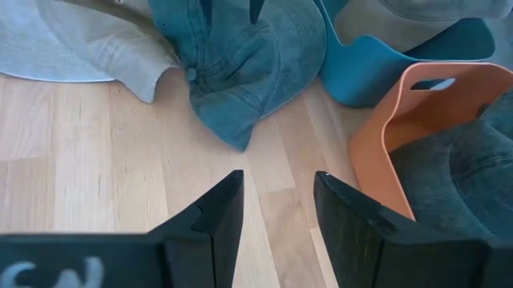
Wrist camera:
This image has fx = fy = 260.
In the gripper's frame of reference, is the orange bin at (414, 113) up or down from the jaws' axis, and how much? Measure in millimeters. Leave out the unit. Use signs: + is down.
29

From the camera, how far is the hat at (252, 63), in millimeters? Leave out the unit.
271

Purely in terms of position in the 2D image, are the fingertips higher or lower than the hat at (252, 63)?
lower

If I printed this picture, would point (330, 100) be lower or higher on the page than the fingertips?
higher

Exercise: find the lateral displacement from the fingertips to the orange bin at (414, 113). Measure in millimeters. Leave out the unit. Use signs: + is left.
-203

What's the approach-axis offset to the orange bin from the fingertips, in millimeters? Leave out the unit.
247

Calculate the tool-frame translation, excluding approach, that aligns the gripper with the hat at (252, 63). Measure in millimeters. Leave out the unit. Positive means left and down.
[15, -39]

